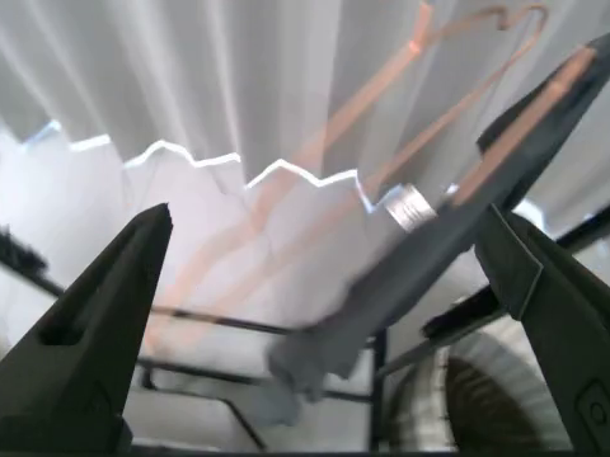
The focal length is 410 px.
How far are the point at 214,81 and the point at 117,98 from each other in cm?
30.8

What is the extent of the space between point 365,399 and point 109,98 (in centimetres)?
107.9

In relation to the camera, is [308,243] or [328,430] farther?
[308,243]

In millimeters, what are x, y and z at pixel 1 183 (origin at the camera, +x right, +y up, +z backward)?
(-973, 145, -1277)

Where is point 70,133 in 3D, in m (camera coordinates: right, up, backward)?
(-0.765, 0.309, -1.309)

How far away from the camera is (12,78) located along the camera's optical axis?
1135 mm

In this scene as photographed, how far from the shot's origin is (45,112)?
129.2 centimetres

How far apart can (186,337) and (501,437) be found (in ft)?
2.667

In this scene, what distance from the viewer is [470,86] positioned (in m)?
0.891

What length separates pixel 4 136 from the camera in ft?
4.382

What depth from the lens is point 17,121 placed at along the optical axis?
1.269 metres

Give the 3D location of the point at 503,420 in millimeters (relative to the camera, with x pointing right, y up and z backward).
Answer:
(468, -454, -973)

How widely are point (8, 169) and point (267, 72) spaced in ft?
3.121

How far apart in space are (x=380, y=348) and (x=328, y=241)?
34.5cm

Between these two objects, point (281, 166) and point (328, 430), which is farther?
point (281, 166)

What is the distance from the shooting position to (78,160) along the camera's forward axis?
4.348ft

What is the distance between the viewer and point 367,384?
1.103 metres

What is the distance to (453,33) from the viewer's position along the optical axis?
0.780 metres

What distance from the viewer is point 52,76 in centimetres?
109.4

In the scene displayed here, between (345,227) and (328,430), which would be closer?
(328,430)

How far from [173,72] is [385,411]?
1019 millimetres
